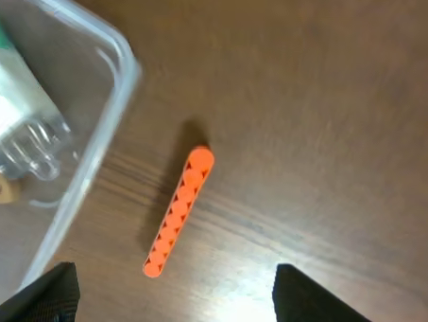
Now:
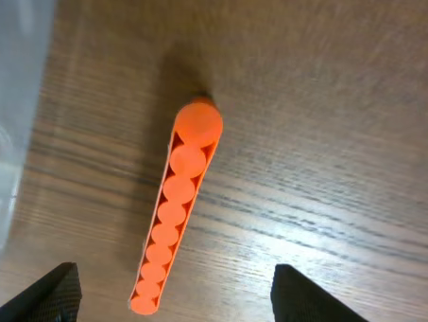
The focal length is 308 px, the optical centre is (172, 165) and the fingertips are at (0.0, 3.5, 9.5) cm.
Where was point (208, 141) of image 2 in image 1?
[205, 169]
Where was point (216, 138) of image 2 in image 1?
[209, 168]
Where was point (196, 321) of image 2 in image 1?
[181, 294]
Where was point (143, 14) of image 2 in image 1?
[177, 99]
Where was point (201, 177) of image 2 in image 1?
[198, 189]
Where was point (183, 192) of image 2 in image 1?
[188, 196]
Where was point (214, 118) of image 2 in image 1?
[209, 157]
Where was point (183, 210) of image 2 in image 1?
[186, 207]
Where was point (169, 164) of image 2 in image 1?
[182, 178]
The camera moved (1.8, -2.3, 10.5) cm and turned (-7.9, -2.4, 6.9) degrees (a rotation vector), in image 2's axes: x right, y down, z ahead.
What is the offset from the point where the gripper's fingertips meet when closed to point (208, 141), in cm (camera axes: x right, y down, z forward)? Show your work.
In image 1: (205, 169)
Lens distortion: small
With the camera's turn undone = (205, 169) rotated by (7.9, 2.4, -6.9) degrees = (216, 121)
Parallax in y = 121 - 141 = -20 px
Pixels from centre = 121 - 165 = -44 px
Depth = (focal length * move down - pixels from centre * move ahead) / parallax = (308 * (-2.3) - (-44) * 10.5) / (-20) = (-708.4 - (-462)) / (-20) = -246.4 / (-20) = 12.3 cm
Right of the camera = (x - centre x) * depth / focal length = (208 - 172) * 12.3 / 308 = 1.4 cm
Down from the camera = (y - centre y) * depth / focal length = (141 - 165) * 12.3 / 308 = -1.0 cm
Offset = (right, down, depth) - fingertips = (1.4, -1.0, 12.3) - (0.0, 3.5, 9.5) = (1.4, -4.5, 2.8) cm
Between the fingers? no
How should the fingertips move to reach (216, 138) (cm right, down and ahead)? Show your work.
In image 1: (209, 168)
Lens distortion: small
With the camera's turn undone = (209, 168) rotated by (7.9, 2.4, -6.9) degrees = (220, 120)
Parallax in y = 120 - 138 = -18 px
Pixels from centre = 120 - 165 = -45 px
Depth = (focal length * move down - pixels from centre * move ahead) / parallax = (308 * (-2.3) - (-45) * 10.5) / (-18) = (-708.4 - (-472.5)) / (-18) = -235.9 / (-18) = 13.1 cm
Right of the camera = (x - centre x) * depth / focal length = (216 - 172) * 13.1 / 308 = 1.9 cm
Down from the camera = (y - centre y) * depth / focal length = (138 - 165) * 13.1 / 308 = -1.1 cm
Offset = (right, down, depth) - fingertips = (1.9, -1.1, 13.1) - (0.0, 3.5, 9.5) = (1.9, -4.6, 3.6) cm
Between the fingers? no
